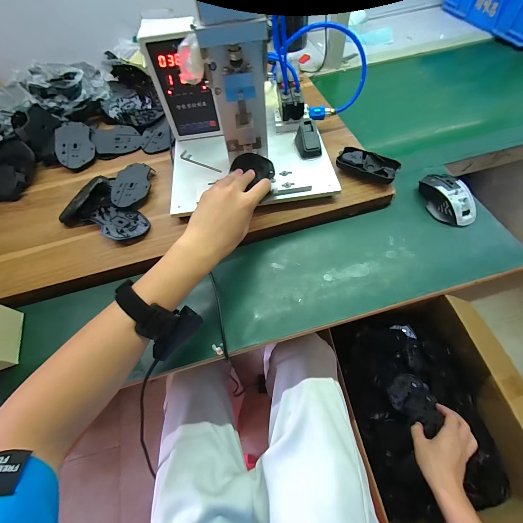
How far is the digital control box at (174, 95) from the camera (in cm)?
49.2
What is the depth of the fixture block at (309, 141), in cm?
49.1
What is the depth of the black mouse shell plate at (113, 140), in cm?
58.5
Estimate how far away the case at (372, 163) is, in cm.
48.4
